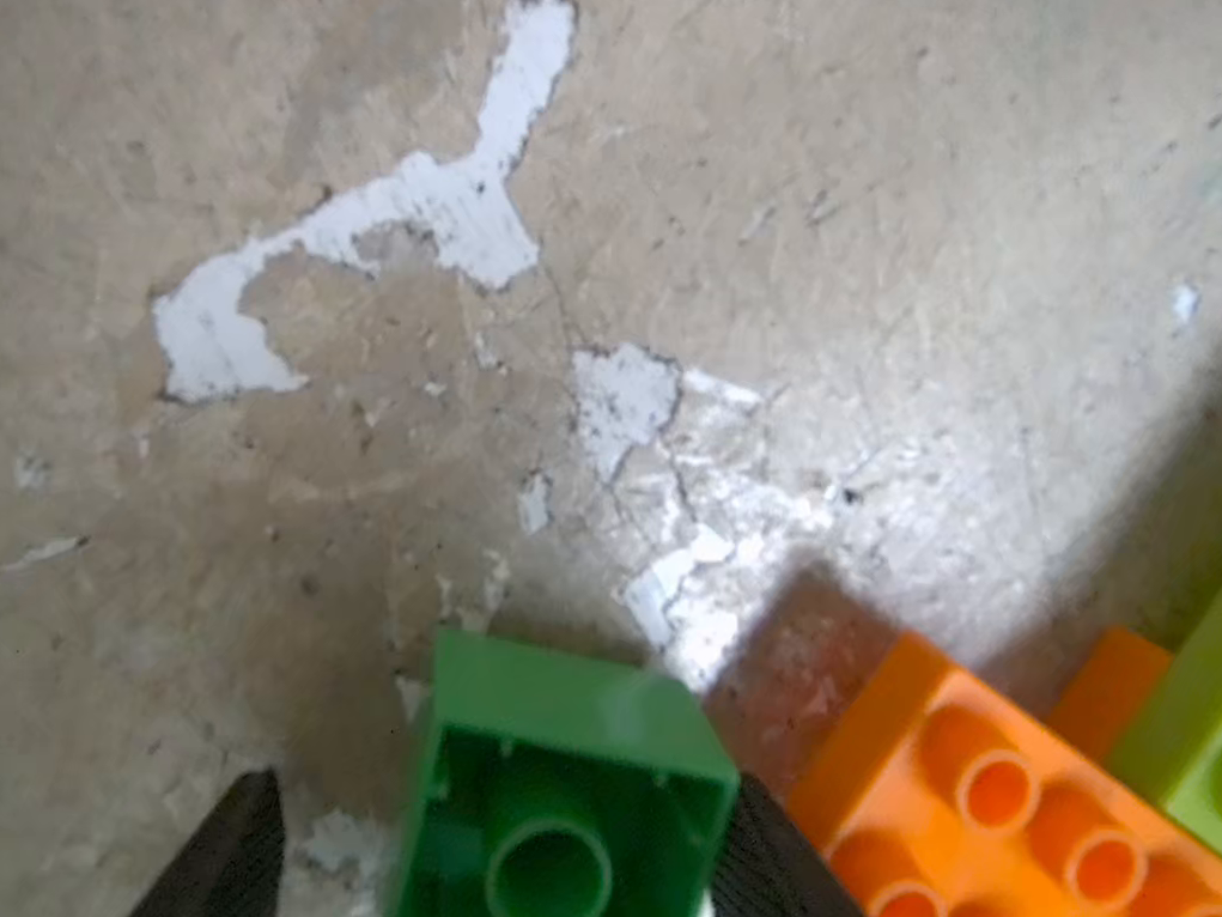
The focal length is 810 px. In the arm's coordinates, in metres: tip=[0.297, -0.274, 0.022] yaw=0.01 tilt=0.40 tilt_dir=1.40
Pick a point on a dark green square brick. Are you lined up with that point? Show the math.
Dark green square brick: at (547, 888)
Spot straight below the gripper: (504, 824)
Error right in the image ≈ 0.003 m
Error up in the image ≈ 0.000 m
Image right, in the arm's axes = (cos(yaw), sin(yaw)) = (cos(0.01), sin(0.01)) = (1.000, 0.010)
Image up, in the arm's axes = (-sin(yaw), cos(yaw)) = (-0.010, 1.000)
Move = error right * image right + error up * image up = 0.003 * (1.000, 0.010) + 0.000 * (-0.010, 1.000) = (0.003, 0.000) m
Goal = tip + move = (0.297, -0.274) + (0.003, 0.000) = (0.300, -0.274) m
Distance to move = sqrt(0.003^2 + 0.000^2) = 0.003 m
Lined up (within 0.02 m)? 0.003 < 0.02, so yes
